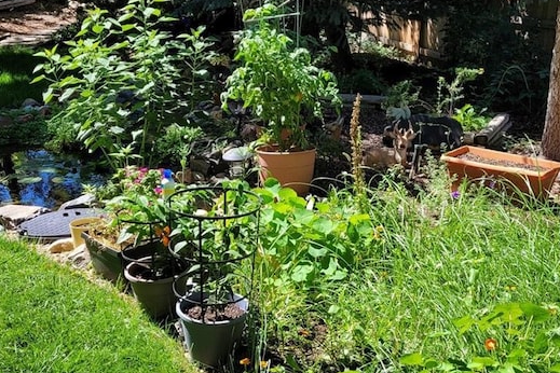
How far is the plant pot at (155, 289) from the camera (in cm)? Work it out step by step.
Edges: (157, 256), (157, 322)
Physical size ≈ 30.6 cm
Apparent size = 322 − 256 = 66 px
Focal length ≈ 690 px
Depth = focal length × physical size / apparent size = 690 × 30.6 / 66 = 319.9 cm
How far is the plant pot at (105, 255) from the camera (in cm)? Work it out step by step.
Edges: (83, 232), (116, 284)
Physical size ≈ 31.3 cm
Apparent size = √((116 − 83)² + (284 − 232)²) = 62 px
Depth = focal length × physical size / apparent size = 690 × 31.3 / 62 = 348.3 cm
